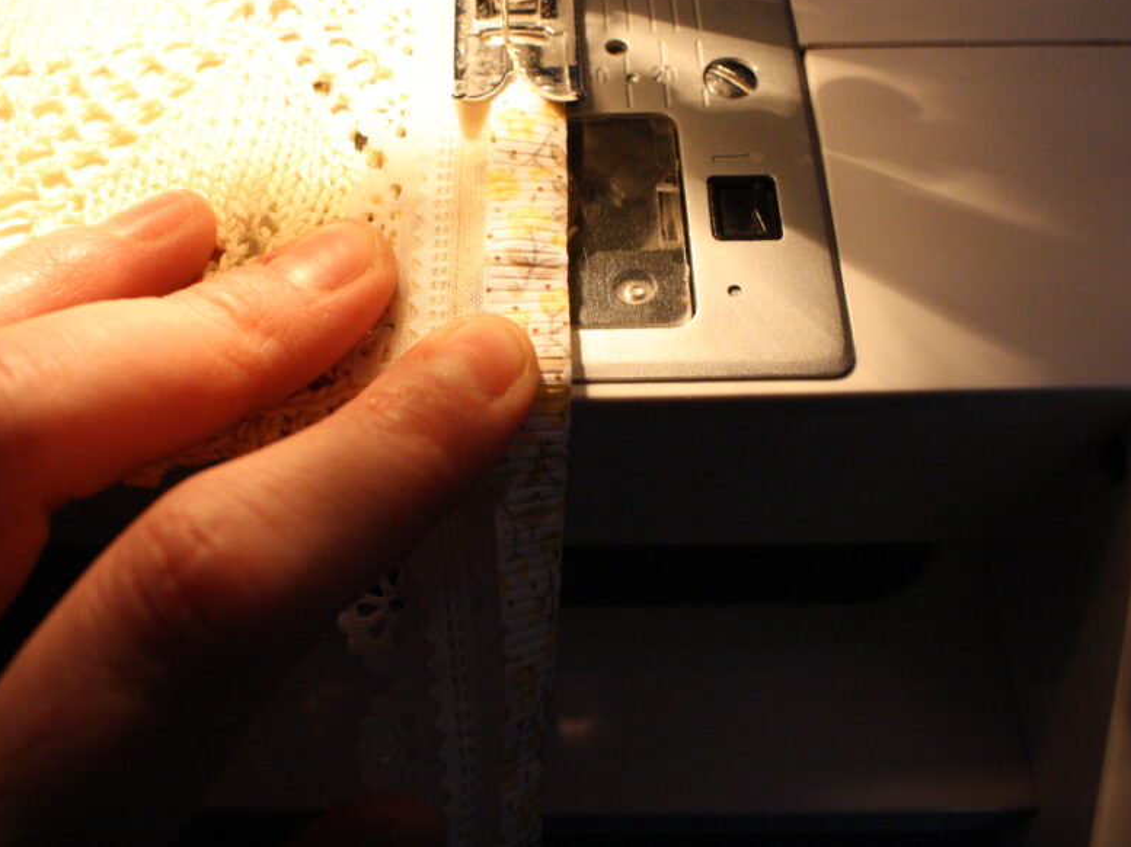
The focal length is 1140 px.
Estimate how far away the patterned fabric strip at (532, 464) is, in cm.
16.6
